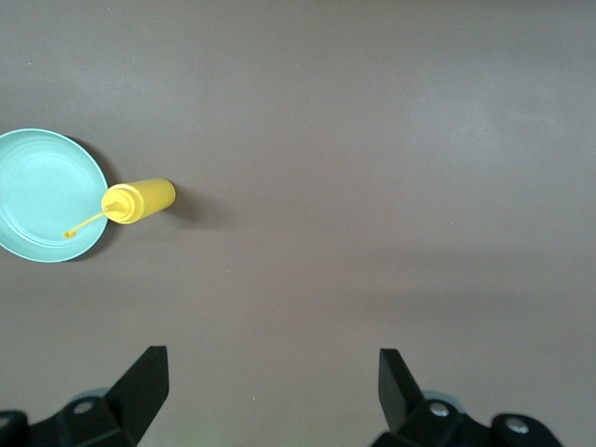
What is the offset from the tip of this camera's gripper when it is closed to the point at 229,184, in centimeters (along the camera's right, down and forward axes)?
(-9.8, -12.2, 39.1)

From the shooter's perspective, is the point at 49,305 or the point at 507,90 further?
the point at 49,305

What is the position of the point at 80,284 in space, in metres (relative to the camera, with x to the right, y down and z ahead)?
(-0.356, 0.096, 0.579)

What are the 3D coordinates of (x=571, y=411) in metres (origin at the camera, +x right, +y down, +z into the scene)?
(0.490, 0.337, 0.647)

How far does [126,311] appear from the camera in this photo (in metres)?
0.589

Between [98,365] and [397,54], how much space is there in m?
0.694

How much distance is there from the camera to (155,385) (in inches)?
5.40

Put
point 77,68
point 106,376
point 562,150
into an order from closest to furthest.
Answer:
point 77,68 → point 562,150 → point 106,376

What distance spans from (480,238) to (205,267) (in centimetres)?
44.8

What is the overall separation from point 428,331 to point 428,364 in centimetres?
6.3

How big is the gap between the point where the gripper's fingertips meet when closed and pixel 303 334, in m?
0.459

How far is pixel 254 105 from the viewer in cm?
53.4

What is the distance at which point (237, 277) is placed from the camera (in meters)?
0.583

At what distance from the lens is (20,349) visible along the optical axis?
1.956 feet

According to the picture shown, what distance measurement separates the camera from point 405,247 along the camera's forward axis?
0.582m

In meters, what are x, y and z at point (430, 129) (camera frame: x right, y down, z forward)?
(0.199, -0.146, 0.548)

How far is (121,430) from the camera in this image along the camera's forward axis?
9.1cm

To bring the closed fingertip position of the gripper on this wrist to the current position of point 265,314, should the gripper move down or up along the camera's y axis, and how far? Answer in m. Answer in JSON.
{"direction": "down", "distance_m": 0.088}

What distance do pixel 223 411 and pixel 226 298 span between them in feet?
0.693

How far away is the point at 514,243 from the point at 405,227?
0.606 ft

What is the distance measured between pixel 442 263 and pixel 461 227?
0.065 meters

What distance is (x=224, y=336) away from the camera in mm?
602

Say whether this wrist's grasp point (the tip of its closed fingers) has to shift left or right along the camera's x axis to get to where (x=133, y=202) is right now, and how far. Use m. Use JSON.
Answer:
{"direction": "left", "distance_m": 0.182}

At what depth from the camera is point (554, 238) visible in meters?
0.586

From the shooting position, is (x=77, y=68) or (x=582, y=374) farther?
(x=582, y=374)

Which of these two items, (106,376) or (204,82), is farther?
(106,376)

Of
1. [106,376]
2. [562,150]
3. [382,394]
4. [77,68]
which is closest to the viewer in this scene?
[382,394]
